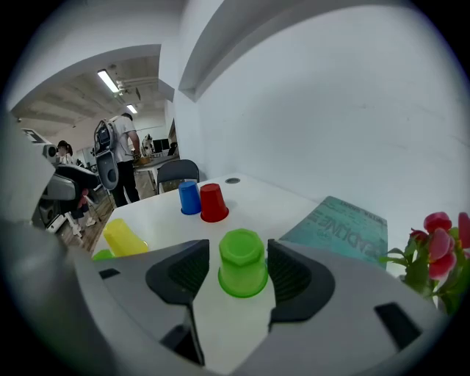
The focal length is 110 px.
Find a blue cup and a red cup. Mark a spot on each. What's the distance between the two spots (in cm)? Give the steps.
Blue cup: pixel (188, 189), depth ~ 26.6 cm
Red cup: pixel (214, 209), depth ~ 24.9 cm
Gap in the image plane ~ 8.5 cm
Depth gap = 26.6 - 24.9 = 1.7 cm
Straight-line distance = sqrt(gap in the image plane**2 + depth gap**2) = sqrt(8.5**2 + 1.7**2) = 8.7 cm
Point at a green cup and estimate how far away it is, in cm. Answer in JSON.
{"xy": [242, 272], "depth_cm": 9.3}
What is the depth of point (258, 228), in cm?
22.6
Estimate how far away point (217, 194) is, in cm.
24.3
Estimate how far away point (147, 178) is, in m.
3.590
